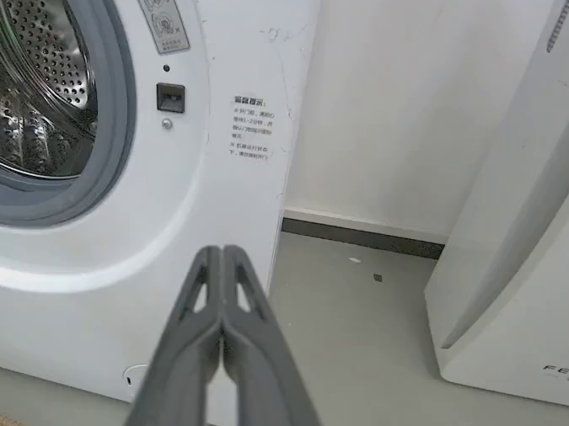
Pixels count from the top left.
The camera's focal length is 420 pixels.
Q1. The surface at (x=333, y=290) is how far from the camera? (in mm)
A1. 873

Q2. The surface at (x=469, y=358) is less than 400 mm from camera, true? Reply YES or NO.
A2. NO.

Q3. Kindly provide the distance between the surface at (x=314, y=194) and the surface at (x=333, y=290). (in mm)
A3. 217

Q4. Find the distance between the surface at (x=475, y=19) and the camera. (in mm)
A4. 746

Q5. how far away is the surface at (x=386, y=379) from the camera in this shot
(in mm)
A5. 717

